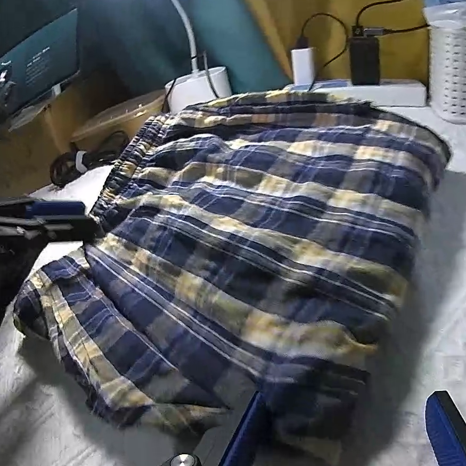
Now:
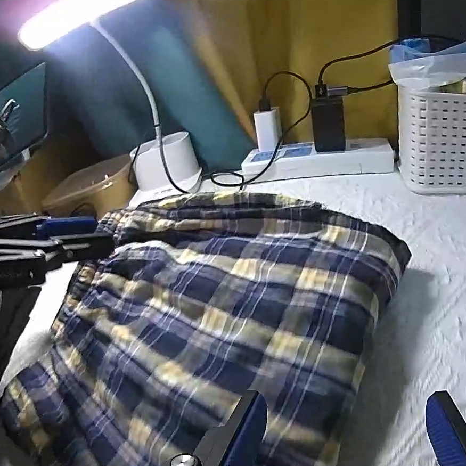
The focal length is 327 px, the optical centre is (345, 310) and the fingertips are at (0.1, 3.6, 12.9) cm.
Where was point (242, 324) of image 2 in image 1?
[302, 185]
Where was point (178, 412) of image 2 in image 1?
[236, 256]
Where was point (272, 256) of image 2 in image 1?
[329, 138]
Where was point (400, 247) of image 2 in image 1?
[443, 146]
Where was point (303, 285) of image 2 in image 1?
[360, 157]
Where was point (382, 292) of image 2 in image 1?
[432, 171]
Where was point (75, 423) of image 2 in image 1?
[108, 295]
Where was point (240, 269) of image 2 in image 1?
[297, 148]
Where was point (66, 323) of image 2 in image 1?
[102, 214]
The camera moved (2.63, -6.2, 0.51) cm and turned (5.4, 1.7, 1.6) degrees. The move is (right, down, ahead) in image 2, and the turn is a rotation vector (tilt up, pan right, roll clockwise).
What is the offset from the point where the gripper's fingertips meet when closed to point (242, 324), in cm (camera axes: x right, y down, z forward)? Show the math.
Same point in image 1: (302, 185)
Lens distortion: too large to triangulate
Depth ≈ 17.7 cm
Right of the camera ≈ -5.8 cm
Down from the camera ≈ 0.8 cm
Offset = (right, down, depth) - fingertips = (-5.8, 0.8, 17.7) - (0.1, 3.6, 12.9) = (-5.9, -2.8, 4.8) cm
Would closing now pinch that exact spot? no
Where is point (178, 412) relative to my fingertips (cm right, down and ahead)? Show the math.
Same point in image 1: (236, 256)
Lens distortion: too large to triangulate
Depth ≈ 14.3 cm
Right of the camera ≈ -8.4 cm
Down from the camera ≈ 5.1 cm
Offset = (right, down, depth) - fingertips = (-8.4, 5.1, 14.3) - (0.1, 3.6, 12.9) = (-8.5, 1.5, 1.4) cm
Would closing now pinch that exact spot? no
